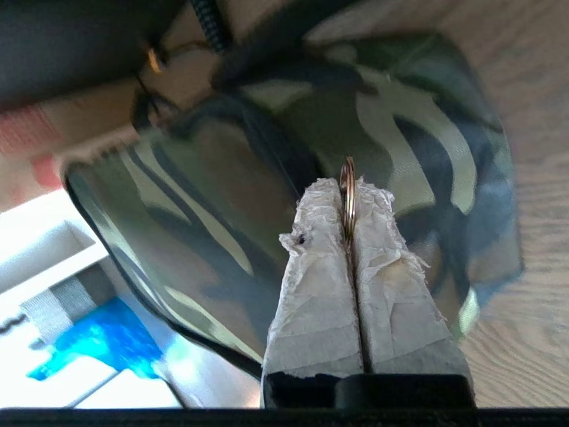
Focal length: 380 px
What is the depth value of point (359, 117)?
1) 17 cm
2) 8 cm
3) 12 cm
4) 25 cm
1
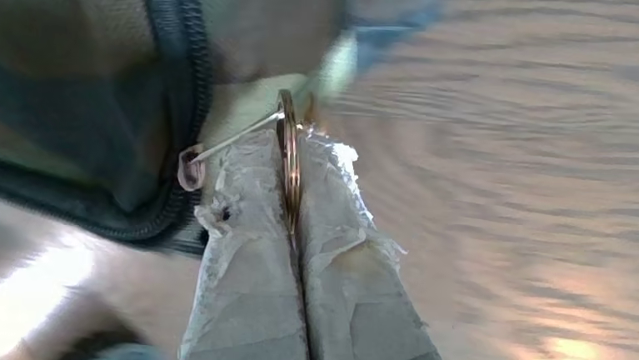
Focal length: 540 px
What is the depth value of point (27, 299)?
1) 67 cm
2) 31 cm
1
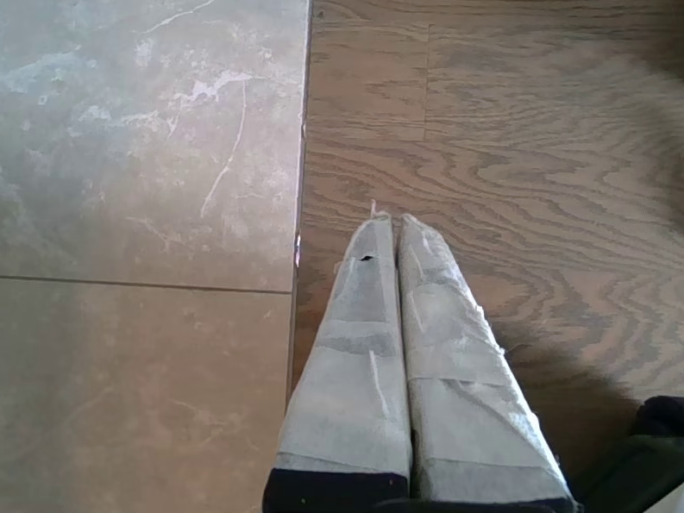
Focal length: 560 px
What is the depth value of point (421, 37)?
1) 11 cm
2) 20 cm
3) 60 cm
4) 34 cm
3
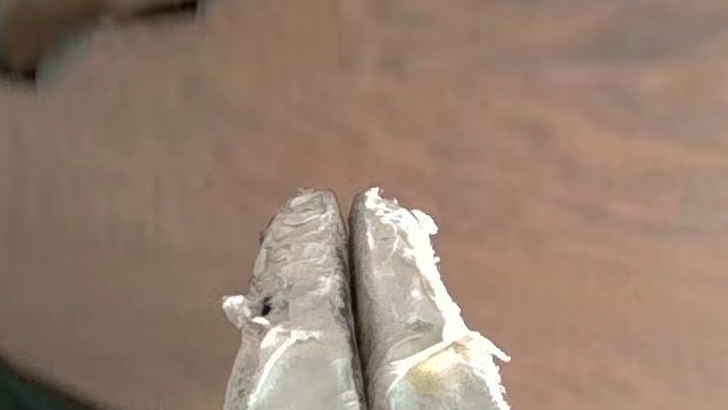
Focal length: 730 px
What is the depth value of point (534, 130)?
1) 57 cm
2) 84 cm
1
